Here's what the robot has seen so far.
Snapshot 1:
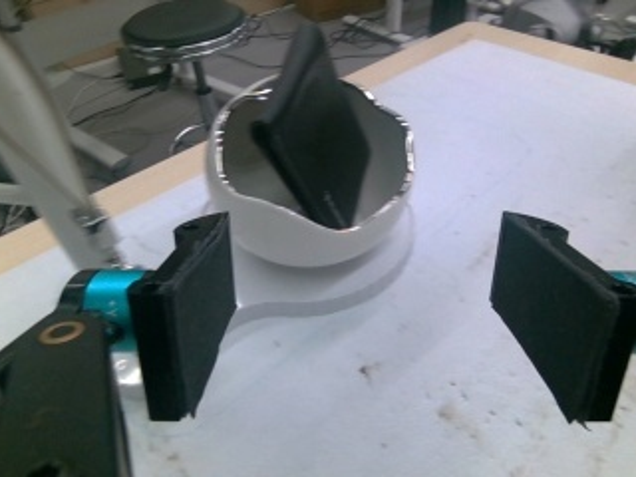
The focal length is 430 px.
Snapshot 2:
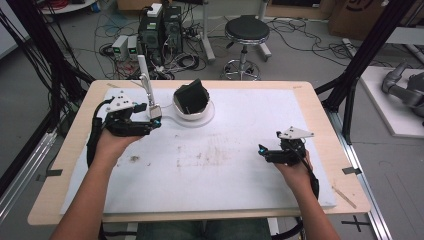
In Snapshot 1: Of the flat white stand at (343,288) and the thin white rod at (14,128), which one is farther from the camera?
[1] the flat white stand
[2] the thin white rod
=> 1
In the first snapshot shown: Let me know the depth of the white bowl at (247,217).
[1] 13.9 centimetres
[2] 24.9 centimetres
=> 2
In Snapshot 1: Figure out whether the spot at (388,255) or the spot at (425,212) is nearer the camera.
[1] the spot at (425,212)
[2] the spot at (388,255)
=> 2
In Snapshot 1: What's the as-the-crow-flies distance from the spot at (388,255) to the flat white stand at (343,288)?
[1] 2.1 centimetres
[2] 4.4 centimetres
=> 2
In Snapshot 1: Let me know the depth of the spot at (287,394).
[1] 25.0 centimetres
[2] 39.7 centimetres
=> 1
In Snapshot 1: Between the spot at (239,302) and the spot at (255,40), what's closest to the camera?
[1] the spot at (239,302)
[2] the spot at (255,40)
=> 1
